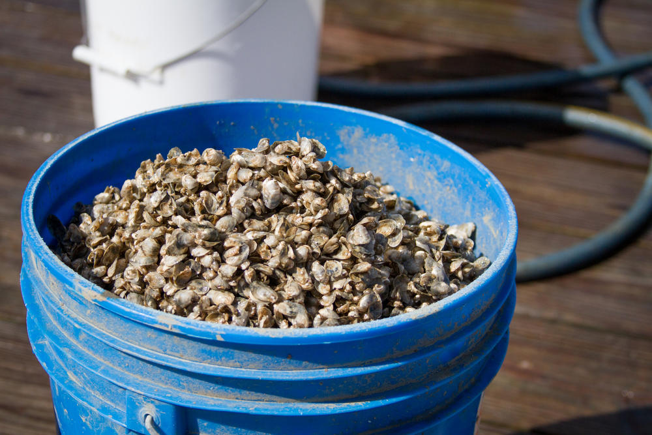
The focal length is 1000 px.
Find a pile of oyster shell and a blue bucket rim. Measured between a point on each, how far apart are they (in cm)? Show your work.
Pile of oyster shell: at (265, 241), depth ≈ 65.2 cm
Blue bucket rim: at (259, 333), depth ≈ 55.8 cm
Offset in the image plane ≈ 4.9 cm
Depth offset = 65.2 − 55.8 = 9.4 cm
Distance = √(offset in the image plane² + depth offset²) = √(4.9² + 9.4²) = 10.6 cm
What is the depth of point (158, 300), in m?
0.650
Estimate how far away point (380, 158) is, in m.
0.826
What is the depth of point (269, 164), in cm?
69.6
